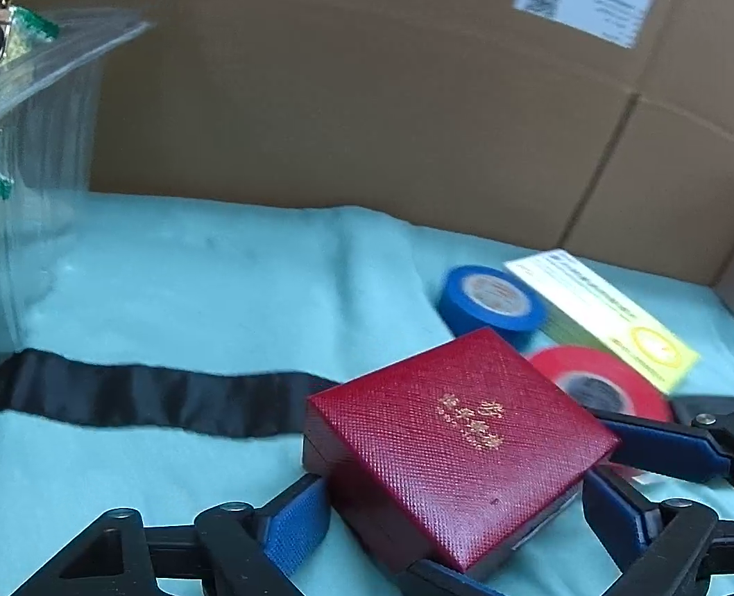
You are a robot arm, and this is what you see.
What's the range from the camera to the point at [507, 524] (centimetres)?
Estimated at 11.6 cm.
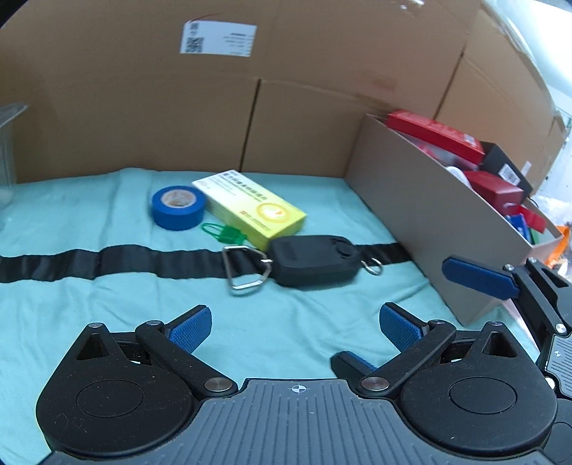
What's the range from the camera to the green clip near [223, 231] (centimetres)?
Estimated at 25.4 cm.
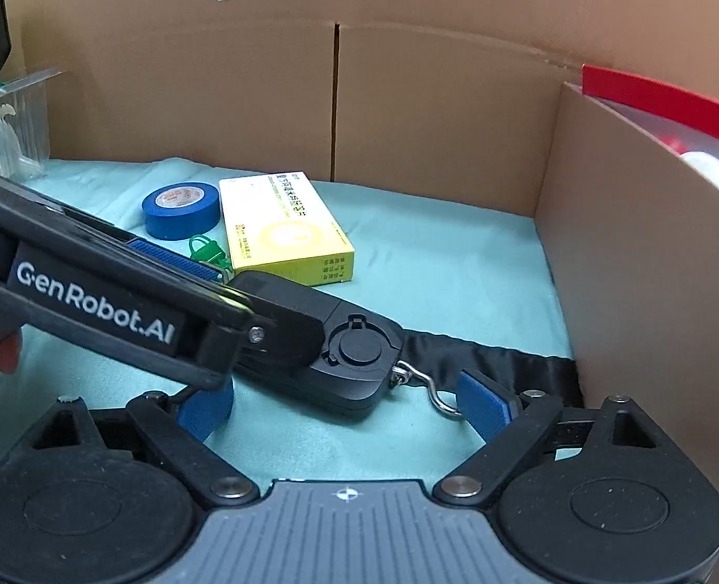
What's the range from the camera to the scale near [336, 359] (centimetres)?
Estimated at 14.4 cm.
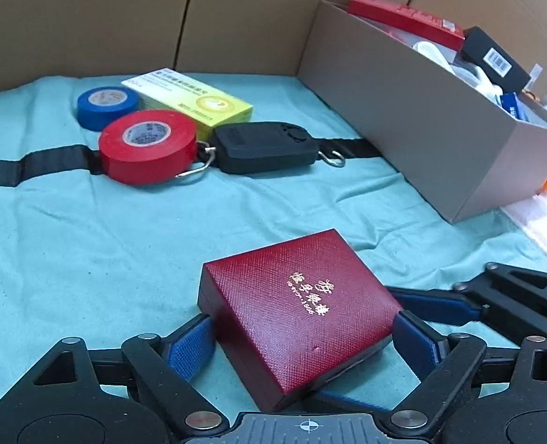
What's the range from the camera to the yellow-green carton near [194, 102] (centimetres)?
Estimated at 30.1 cm.
